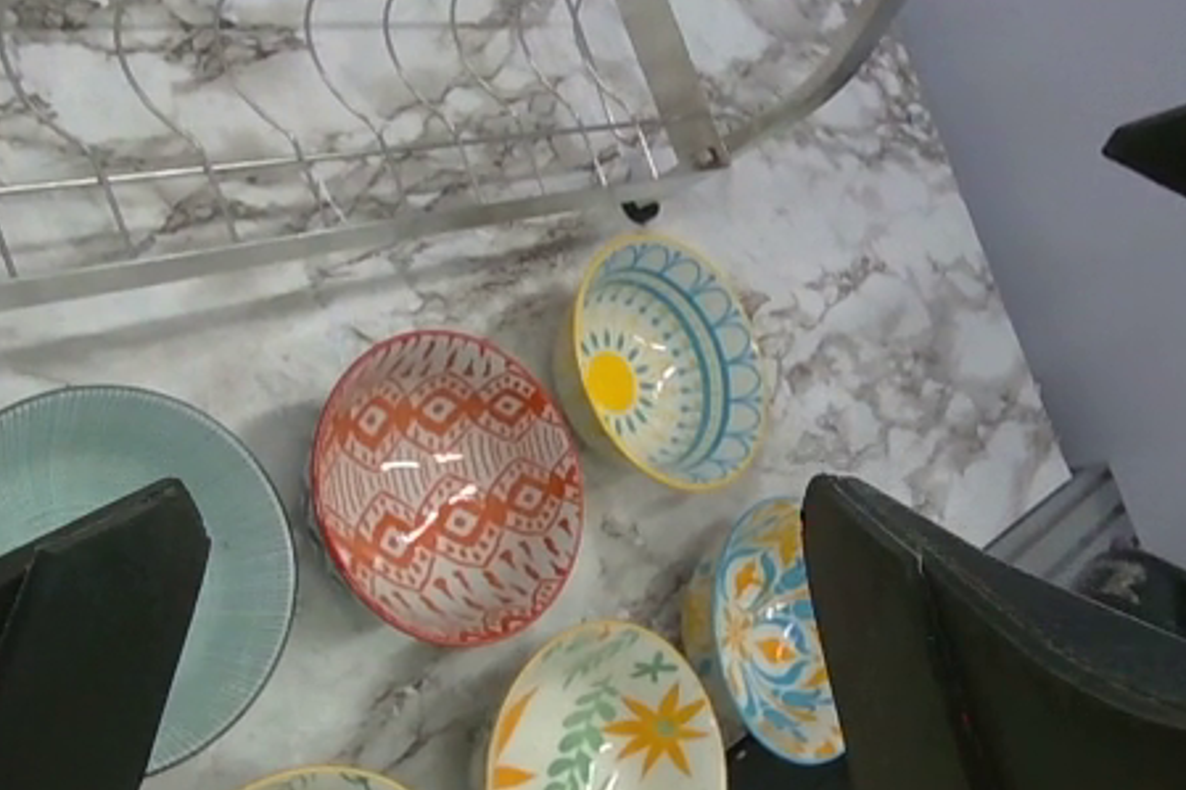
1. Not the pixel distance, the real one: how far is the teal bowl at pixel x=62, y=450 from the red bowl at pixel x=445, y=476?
15.8 cm.
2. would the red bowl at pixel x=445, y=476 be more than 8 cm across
Yes.
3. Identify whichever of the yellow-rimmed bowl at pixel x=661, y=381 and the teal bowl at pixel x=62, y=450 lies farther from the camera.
The yellow-rimmed bowl.
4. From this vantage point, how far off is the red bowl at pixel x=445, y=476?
43.2 cm.
